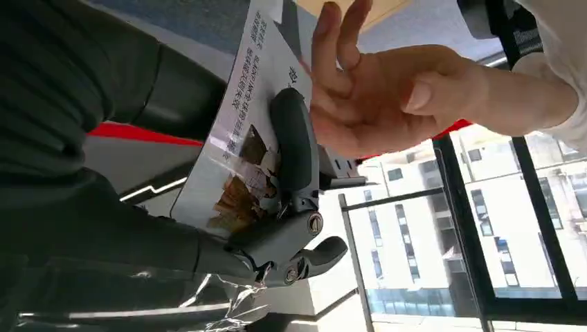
Camera-to-point at [351, 216] range? (in centimetres)
371 cm.
